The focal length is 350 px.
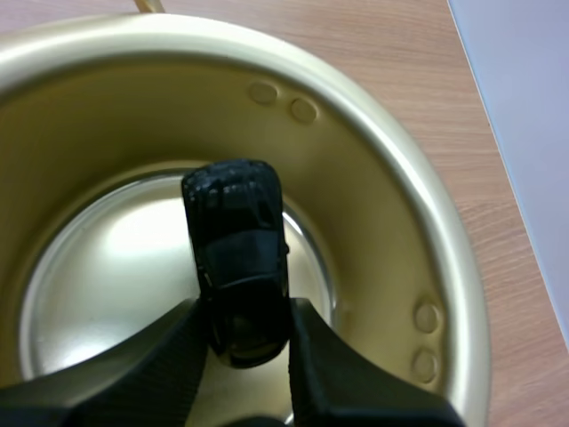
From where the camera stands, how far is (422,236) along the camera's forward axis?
0.351ft

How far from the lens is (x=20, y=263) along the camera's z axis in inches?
4.90

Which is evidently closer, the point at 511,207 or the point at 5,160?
the point at 5,160

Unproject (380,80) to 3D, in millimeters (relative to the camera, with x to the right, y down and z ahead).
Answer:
(59, -86, 215)

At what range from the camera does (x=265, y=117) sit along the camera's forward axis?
0.418 feet

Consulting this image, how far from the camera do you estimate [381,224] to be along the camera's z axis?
122 millimetres

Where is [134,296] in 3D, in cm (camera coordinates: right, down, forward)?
(-6.2, 3.2, 13.9)

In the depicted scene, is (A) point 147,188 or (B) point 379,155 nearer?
(B) point 379,155

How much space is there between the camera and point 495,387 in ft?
0.578

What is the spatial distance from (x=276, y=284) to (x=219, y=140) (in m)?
0.071

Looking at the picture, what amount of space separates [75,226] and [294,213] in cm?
9.3

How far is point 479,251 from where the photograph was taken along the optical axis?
0.198 metres

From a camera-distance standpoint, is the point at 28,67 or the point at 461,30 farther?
the point at 461,30

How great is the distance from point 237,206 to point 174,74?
0.049 m

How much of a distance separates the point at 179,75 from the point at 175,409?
0.322 ft

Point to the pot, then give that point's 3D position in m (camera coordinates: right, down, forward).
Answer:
(373, 187), at (0.030, -0.010, 0.120)

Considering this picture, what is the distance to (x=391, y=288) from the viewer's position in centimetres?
12.1

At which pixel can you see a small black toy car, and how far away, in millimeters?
[241, 253], 96 millimeters

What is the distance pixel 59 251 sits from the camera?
13.4 centimetres
